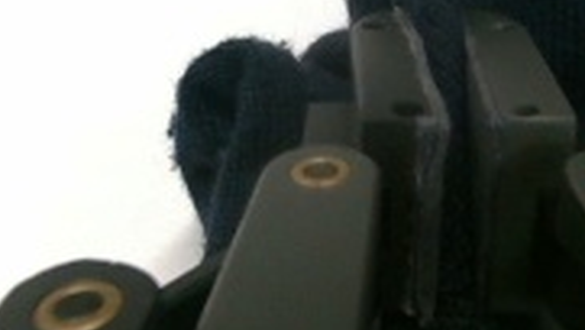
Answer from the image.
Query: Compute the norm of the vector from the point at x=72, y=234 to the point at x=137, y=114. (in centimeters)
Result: 2.6
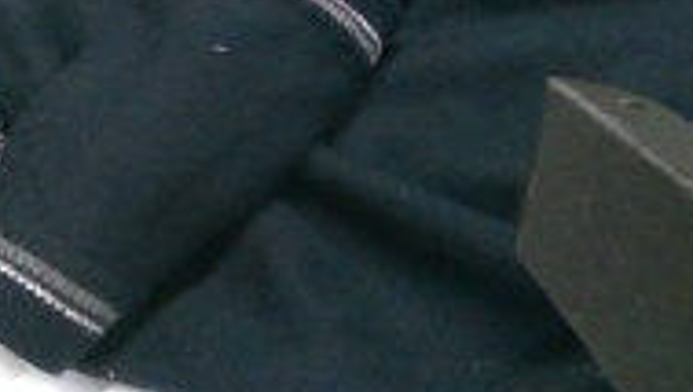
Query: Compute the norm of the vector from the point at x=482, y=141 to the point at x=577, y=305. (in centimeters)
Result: 16.3
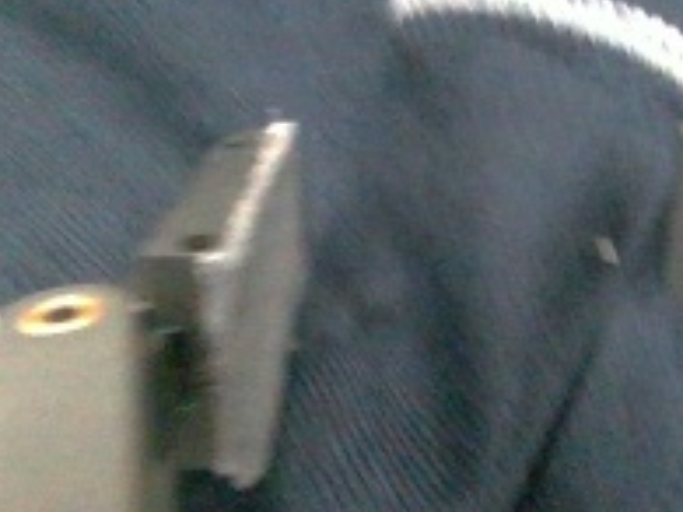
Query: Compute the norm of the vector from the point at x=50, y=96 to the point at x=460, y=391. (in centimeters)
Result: 8.6
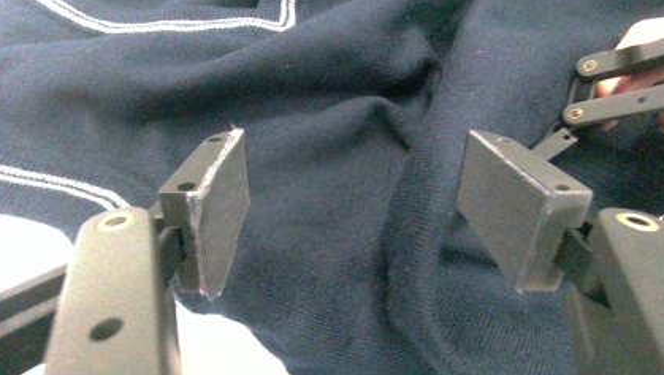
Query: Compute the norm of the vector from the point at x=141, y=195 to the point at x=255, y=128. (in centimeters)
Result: 6.2
